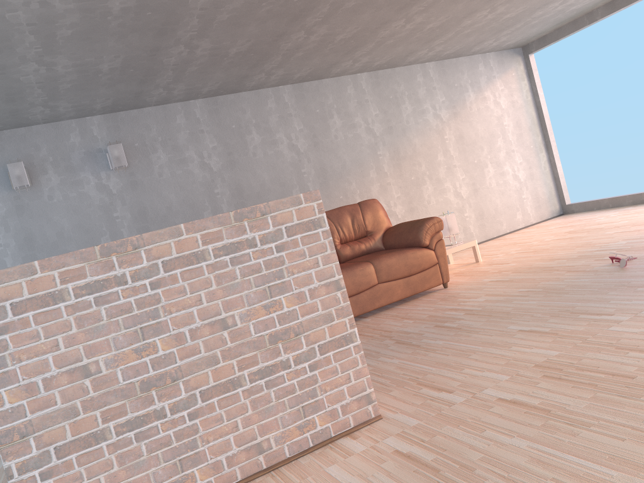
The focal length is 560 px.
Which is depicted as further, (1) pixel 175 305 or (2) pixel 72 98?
(2) pixel 72 98

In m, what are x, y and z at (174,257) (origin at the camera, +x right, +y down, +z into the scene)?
(-0.57, 0.06, 2.16)

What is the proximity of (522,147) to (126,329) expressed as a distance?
6.96 m

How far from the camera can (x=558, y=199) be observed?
8.05 m

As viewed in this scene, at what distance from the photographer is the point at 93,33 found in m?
3.62

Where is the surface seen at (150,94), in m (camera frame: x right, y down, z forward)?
(-1.63, -1.40, 5.32)

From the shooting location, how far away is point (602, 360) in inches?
97.0

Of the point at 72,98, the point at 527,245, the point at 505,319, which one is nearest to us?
the point at 505,319

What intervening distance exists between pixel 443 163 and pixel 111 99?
4.10 metres

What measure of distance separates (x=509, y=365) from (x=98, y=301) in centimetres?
189

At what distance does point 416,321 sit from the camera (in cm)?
409

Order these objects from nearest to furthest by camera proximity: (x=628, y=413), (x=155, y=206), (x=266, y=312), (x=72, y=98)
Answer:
(x=628, y=413), (x=266, y=312), (x=72, y=98), (x=155, y=206)

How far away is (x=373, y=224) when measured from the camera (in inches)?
218

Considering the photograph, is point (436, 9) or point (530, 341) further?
point (436, 9)

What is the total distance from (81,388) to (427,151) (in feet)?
19.2

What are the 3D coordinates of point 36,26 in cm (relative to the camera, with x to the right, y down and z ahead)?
(-170, -128, 332)

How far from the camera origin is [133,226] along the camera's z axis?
560 centimetres

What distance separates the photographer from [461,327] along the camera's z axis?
142 inches

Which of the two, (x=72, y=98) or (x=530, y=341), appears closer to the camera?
(x=530, y=341)

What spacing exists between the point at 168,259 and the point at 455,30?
498cm

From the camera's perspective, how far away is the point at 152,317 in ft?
6.92

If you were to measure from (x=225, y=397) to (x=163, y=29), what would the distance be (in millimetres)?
2774

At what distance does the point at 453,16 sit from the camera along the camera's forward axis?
18.0ft
